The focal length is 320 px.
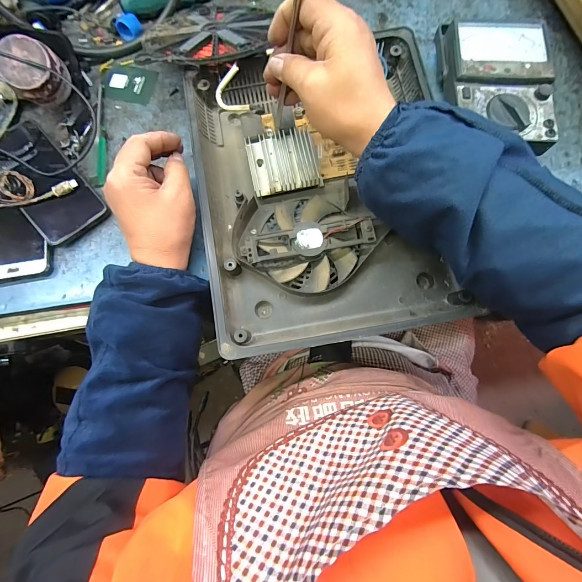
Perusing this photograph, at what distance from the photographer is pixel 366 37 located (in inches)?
9.74

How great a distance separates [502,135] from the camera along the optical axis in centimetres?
24.2

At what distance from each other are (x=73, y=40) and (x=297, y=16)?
0.385 meters

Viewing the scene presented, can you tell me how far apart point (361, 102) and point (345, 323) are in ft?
0.670

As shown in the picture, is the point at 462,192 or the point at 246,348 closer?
the point at 462,192

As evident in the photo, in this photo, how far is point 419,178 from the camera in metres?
0.254

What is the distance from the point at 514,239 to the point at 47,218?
1.572ft

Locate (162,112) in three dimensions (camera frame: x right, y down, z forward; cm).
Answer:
(-17.1, -23.8, 42.3)

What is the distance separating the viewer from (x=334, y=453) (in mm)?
200

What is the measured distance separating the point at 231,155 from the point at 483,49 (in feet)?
1.085

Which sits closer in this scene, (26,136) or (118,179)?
(118,179)

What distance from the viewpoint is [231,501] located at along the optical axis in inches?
7.65

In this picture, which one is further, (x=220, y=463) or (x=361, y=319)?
(x=361, y=319)

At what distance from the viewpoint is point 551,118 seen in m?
0.357

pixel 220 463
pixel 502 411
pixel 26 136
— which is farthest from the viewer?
pixel 502 411

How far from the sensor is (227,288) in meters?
0.343

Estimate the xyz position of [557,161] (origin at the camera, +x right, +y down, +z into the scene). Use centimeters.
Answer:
(33.0, -16.0, 39.3)

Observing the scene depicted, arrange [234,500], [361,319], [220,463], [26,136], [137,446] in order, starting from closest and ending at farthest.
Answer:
1. [234,500]
2. [220,463]
3. [137,446]
4. [361,319]
5. [26,136]

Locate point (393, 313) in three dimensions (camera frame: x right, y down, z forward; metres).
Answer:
(0.110, 0.025, 0.340)

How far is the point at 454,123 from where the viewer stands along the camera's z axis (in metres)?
0.245

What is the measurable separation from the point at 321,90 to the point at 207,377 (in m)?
1.019

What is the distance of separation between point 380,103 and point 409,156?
0.173 feet

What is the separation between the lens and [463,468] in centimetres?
14.5
